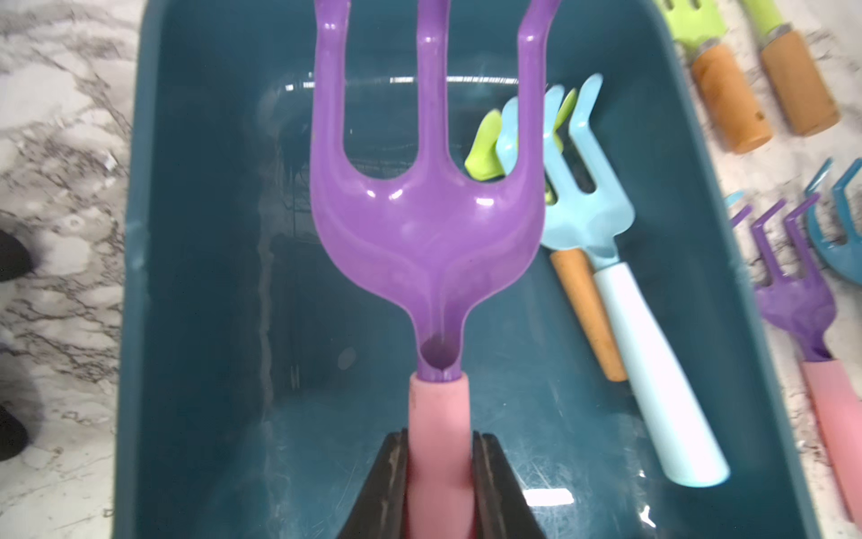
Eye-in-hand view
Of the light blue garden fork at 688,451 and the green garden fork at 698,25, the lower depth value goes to the light blue garden fork.
